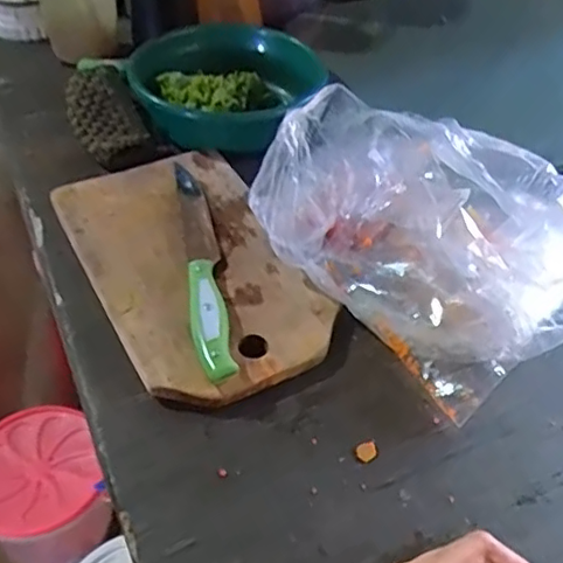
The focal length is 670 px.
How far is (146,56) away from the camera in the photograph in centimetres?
67.7

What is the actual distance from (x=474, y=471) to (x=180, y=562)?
0.190 m

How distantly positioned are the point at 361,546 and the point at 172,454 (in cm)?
13.1

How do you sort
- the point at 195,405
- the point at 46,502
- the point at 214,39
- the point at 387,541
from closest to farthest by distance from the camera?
the point at 387,541 → the point at 195,405 → the point at 214,39 → the point at 46,502

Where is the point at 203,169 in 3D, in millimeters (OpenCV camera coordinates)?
(-72, -103, 620)

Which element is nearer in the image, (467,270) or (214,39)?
(467,270)

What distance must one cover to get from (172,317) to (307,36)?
0.506 meters

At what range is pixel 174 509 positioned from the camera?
0.407 meters

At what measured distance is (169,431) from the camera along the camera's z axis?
0.442 metres

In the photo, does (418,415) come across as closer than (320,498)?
No

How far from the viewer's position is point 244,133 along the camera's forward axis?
63.1cm

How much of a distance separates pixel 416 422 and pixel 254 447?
11.2 centimetres

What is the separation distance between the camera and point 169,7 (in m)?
0.787

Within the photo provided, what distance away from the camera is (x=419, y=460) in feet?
1.420

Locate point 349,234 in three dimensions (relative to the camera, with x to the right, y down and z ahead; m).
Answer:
(0.056, -0.039, 0.539)

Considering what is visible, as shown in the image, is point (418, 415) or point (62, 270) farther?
point (62, 270)

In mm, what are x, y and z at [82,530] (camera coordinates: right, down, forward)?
(-393, 494, 1354)

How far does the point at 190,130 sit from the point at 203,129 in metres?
0.012

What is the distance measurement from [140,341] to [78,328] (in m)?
0.059

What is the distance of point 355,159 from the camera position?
54.2 cm

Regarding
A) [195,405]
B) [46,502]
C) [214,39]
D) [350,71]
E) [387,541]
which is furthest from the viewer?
[46,502]

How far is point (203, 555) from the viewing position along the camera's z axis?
390mm

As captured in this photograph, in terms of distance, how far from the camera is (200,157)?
0.631m
